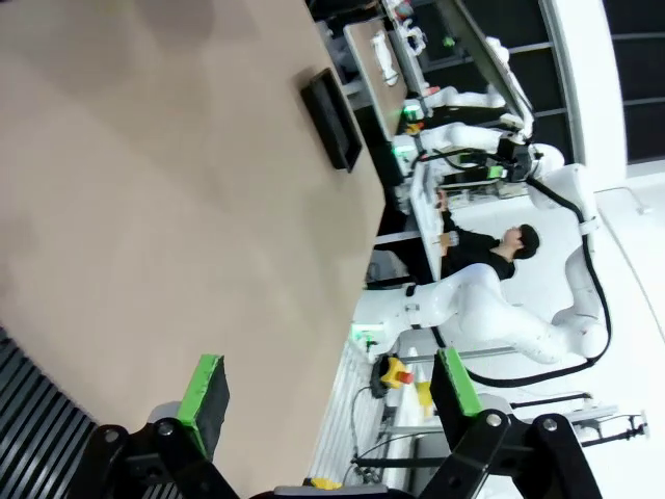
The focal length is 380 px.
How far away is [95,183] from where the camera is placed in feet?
0.834

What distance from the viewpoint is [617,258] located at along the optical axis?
2.491 meters

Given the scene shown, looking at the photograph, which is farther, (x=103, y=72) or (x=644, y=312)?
(x=644, y=312)

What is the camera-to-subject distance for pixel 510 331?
864mm

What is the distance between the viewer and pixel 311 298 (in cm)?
54.1

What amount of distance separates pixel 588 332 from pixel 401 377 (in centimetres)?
56.5

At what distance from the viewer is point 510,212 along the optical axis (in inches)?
151.03

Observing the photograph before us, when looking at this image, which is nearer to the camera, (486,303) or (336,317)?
(336,317)

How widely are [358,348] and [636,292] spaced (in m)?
2.534

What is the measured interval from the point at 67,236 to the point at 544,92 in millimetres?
3891

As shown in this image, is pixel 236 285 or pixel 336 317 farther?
pixel 336 317

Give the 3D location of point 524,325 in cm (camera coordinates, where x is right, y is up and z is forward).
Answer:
(49.1, -18.1, 86.8)

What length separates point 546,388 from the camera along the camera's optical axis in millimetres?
2006

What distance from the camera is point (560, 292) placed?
277.1 cm

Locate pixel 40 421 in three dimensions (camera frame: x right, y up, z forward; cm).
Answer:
(-17.6, -10.0, 16.1)

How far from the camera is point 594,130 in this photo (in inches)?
115.37

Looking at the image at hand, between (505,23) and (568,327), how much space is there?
3.156 meters

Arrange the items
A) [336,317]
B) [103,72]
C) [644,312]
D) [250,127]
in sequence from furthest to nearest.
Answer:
[644,312]
[336,317]
[250,127]
[103,72]

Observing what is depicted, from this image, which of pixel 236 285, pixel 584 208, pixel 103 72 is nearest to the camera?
pixel 103 72

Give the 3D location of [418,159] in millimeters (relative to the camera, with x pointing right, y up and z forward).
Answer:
(468, 519, 1970)

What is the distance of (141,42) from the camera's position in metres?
0.305

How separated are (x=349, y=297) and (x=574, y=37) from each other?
3485mm

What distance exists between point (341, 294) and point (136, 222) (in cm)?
40.3
